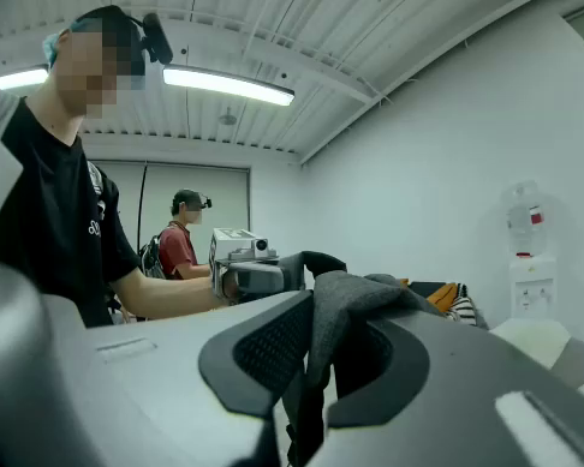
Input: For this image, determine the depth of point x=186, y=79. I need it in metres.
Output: 1.038 metres.
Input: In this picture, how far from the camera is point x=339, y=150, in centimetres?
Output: 247.2 centimetres.
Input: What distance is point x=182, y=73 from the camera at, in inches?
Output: 38.1 inches.
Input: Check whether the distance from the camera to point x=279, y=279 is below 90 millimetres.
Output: Nope.
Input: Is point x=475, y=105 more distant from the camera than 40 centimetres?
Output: Yep.
